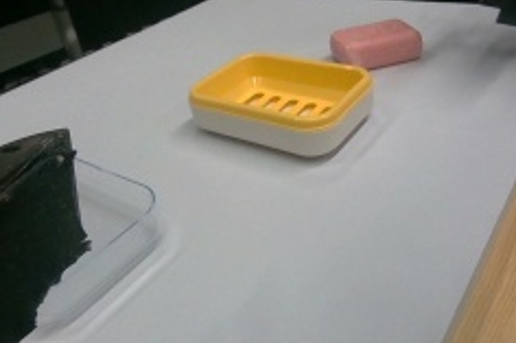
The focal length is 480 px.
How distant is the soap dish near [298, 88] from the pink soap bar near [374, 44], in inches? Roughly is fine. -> 4 in
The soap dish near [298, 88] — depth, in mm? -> 408 mm
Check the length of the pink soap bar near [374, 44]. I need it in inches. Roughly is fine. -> 3 in
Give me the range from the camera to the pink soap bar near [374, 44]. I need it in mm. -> 442 mm
